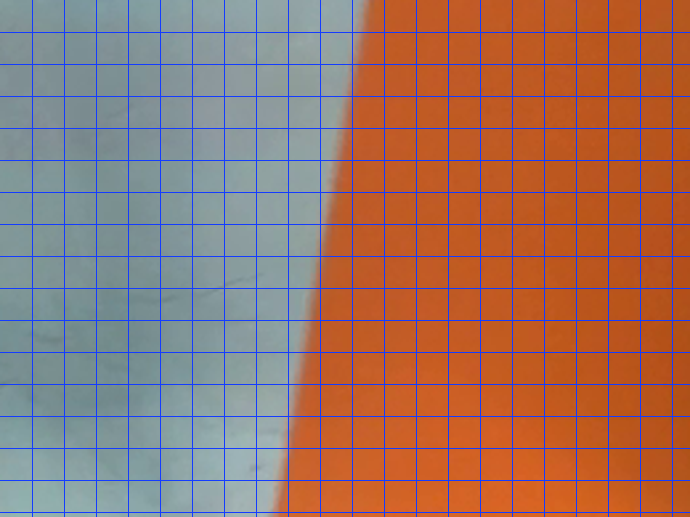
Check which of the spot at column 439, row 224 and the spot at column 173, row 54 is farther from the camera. The spot at column 173, row 54, I'd say.
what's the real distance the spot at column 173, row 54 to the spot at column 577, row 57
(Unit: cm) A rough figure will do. Approximately 8cm.
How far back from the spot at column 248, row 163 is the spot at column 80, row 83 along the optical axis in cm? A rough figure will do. 4cm behind.
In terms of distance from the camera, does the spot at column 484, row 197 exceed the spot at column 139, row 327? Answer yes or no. no
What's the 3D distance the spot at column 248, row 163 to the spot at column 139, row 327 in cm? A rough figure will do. Roughly 5cm in a straight line.
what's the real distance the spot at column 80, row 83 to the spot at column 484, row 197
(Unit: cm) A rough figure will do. I get 10cm.
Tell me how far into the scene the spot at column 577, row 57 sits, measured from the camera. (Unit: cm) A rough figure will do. 12cm, roughly.
